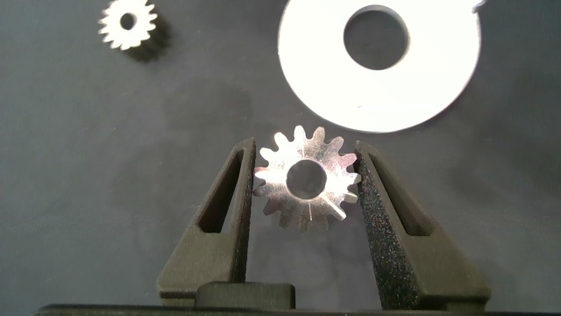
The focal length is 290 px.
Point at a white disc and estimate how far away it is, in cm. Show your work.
Pixel: (377, 101)
Opposite edges: (281, 66), (475, 66)
Span in pixels = 475 - 281 = 194 px
Actual span ≈ 13.5 cm
Distance = focal length × actual span / span in pixels = 290 × 13.5 / 194 = 20.2 cm
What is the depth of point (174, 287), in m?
0.064
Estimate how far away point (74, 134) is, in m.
0.227
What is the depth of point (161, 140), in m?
0.219
